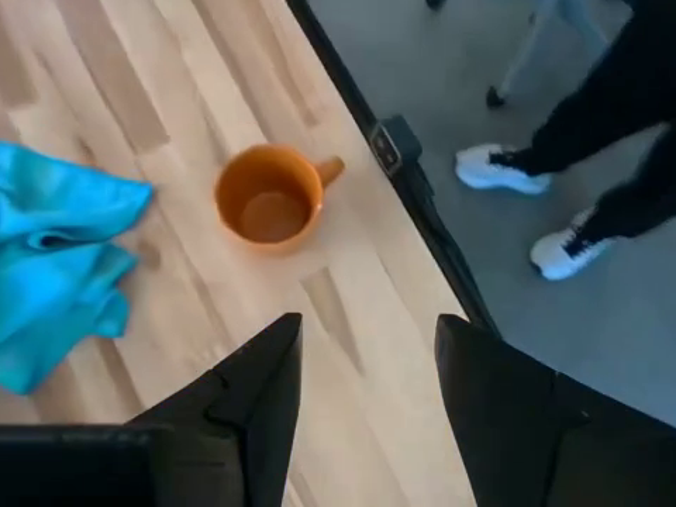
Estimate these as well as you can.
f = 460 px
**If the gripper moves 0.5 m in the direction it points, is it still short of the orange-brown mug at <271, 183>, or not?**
no

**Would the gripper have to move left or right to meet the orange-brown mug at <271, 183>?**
left

